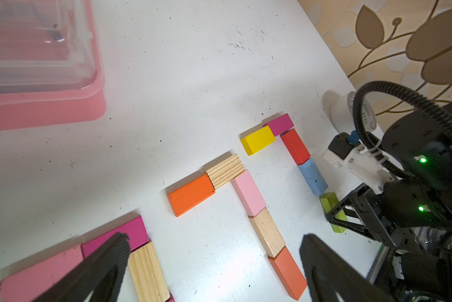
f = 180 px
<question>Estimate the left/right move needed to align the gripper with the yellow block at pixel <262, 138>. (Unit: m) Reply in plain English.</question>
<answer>The side-to-side move that centers the gripper on the yellow block at pixel <262, 138> is 0.081 m right.</answer>
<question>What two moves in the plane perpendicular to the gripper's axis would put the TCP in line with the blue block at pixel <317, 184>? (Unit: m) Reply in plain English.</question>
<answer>In the end effector's frame, pointing the fingers straight at the blue block at pixel <317, 184> calls for a shift of 0.189 m right and 0.130 m down.</answer>
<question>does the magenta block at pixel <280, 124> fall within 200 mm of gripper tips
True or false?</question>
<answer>false</answer>
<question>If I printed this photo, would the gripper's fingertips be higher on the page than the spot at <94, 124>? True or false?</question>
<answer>False.</answer>
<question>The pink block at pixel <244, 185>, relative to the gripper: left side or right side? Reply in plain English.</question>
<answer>The lateral correction needed for the pink block at pixel <244, 185> is to the right.</answer>
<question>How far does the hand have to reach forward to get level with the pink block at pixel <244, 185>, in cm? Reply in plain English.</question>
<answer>Ignoring sideways offset, the pink block at pixel <244, 185> is ahead of the fingertips along the tool axis by 15.3 cm.</answer>
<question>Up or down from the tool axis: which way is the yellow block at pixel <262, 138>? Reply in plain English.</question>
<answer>For pointing at the yellow block at pixel <262, 138>, the required vertical shift in gripper coordinates is down.</answer>
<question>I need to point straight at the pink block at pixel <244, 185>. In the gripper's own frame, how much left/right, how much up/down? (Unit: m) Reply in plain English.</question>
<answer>The in-plane displacement from the gripper axis to the pink block at pixel <244, 185> amounts to 0.043 m right and 0.091 m down.</answer>
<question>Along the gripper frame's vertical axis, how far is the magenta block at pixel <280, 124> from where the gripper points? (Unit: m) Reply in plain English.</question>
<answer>The gripper's vertical error to the magenta block at pixel <280, 124>, expressed in its own frame, is 0.040 m down.</answer>
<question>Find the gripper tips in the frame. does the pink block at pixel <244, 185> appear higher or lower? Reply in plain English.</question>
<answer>In the frame, the pink block at pixel <244, 185> appears higher than the gripper tips.</answer>
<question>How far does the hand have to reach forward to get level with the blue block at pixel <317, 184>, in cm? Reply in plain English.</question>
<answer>Measured along the approach axis, the fingertips are short of the blue block at pixel <317, 184> by 20.1 cm.</answer>
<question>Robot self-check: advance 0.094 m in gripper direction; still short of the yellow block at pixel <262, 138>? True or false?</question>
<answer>true</answer>
